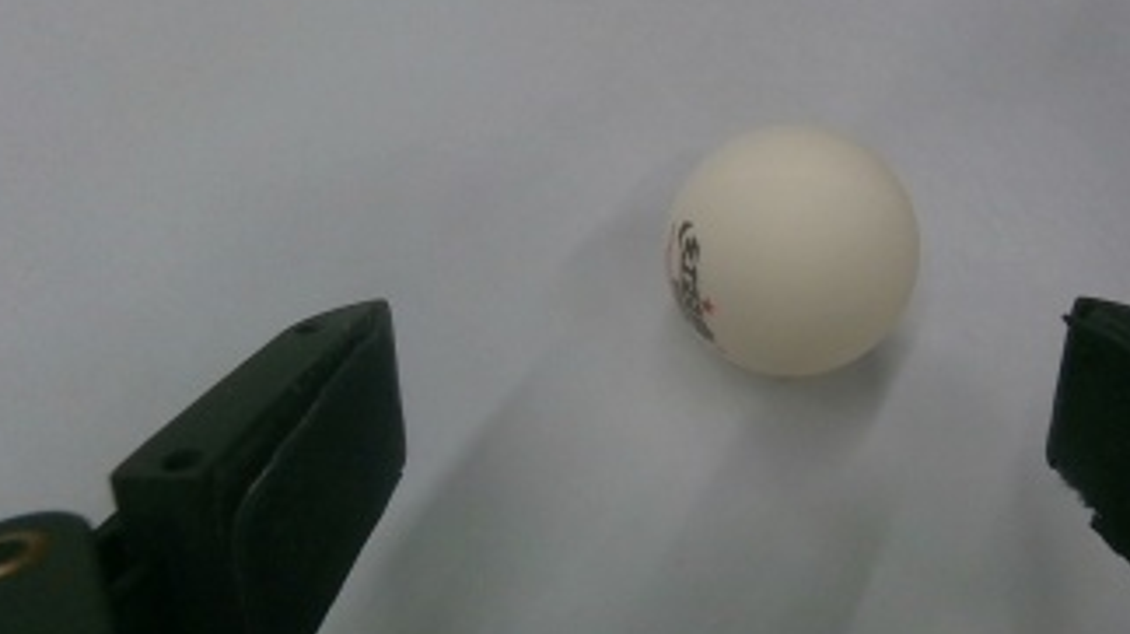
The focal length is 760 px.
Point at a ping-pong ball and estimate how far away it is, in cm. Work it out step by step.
Pixel: (792, 232)
Edge pixels: (669, 252), (918, 252)
Span in the image = 918 − 669 = 249 px
Physical span ≈ 3.7 cm
Distance from the camera = focal length × physical span / span in the image = 760 × 3.7 / 249 = 11.3 cm
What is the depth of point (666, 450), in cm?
12.3
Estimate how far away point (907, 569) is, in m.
0.115
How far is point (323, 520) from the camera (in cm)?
7.3
